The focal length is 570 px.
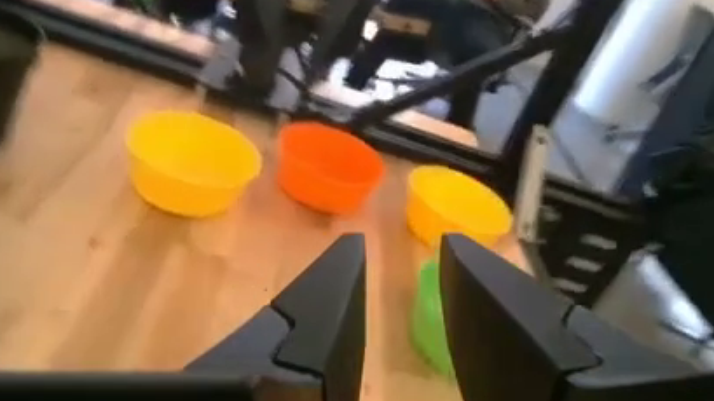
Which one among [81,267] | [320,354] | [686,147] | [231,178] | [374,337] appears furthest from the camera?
[686,147]

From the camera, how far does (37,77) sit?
0.602 m

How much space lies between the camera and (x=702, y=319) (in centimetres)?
262.9

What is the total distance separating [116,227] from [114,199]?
0.125 feet

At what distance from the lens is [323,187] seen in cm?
56.2

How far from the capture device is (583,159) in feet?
12.549

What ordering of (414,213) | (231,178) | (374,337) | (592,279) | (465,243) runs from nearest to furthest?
(465,243) → (374,337) → (231,178) → (414,213) → (592,279)

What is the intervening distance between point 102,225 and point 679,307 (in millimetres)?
2906

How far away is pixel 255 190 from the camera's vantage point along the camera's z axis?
0.574 meters

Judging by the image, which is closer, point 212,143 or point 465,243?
point 465,243

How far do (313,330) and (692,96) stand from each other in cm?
347.7

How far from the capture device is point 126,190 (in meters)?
0.501

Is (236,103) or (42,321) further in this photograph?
(236,103)

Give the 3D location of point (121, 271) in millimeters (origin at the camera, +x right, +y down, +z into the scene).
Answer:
(-175, 52, 421)

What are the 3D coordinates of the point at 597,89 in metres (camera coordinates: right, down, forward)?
(1.841, -0.849, 4.276)

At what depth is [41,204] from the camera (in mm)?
448

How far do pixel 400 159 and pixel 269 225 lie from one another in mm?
275

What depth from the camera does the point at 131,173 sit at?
0.521m

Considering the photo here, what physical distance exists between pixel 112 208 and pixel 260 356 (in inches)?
17.93

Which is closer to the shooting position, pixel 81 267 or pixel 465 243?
pixel 465 243

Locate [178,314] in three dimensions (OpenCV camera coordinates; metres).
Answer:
(-0.127, 0.081, 0.407)

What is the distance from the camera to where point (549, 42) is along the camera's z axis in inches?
26.73

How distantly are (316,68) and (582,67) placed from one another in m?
0.477
